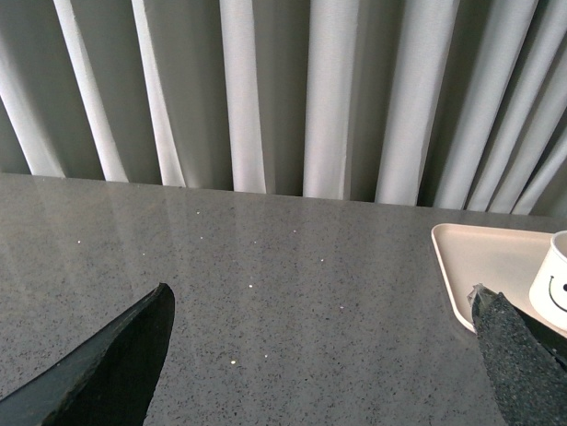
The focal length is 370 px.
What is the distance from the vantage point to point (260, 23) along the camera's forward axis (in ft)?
1.691

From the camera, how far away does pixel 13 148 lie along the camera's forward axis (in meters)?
0.721

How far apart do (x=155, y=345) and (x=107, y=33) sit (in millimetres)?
624

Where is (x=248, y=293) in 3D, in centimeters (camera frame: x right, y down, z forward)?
(-4.2, 9.9, 44.8)

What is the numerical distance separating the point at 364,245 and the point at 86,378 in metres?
0.500

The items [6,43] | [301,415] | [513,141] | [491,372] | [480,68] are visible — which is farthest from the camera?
[6,43]

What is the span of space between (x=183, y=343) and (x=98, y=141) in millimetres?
453

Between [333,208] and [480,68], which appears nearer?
[480,68]

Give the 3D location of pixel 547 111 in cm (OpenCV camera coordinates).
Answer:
(37.5, -14.5, 51.8)

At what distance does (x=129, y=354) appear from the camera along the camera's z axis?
7.6 cm

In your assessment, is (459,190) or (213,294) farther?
(459,190)

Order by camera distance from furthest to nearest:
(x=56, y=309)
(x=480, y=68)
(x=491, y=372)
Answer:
(x=480, y=68), (x=56, y=309), (x=491, y=372)

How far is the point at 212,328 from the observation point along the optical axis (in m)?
0.398

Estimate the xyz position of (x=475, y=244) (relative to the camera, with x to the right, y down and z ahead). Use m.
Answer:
(0.287, 0.047, 0.543)

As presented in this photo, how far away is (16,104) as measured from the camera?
64.1cm

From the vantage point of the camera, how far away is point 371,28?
1.718 ft

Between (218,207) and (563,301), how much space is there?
1.616 feet

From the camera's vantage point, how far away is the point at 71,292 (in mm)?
448

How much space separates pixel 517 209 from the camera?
0.623m

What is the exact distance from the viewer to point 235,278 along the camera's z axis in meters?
0.472

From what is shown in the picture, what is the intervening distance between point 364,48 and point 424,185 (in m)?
0.273

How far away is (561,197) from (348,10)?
0.479 m

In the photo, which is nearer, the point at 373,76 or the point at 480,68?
the point at 480,68
